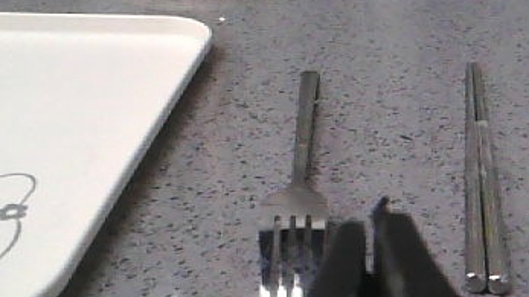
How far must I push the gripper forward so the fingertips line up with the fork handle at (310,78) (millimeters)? 273
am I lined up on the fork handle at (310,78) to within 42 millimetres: No
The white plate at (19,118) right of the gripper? No
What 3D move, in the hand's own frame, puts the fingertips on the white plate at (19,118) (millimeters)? left by 167, down by 76, forward by 228
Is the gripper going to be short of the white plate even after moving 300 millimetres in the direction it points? No
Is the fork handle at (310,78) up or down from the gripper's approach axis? down
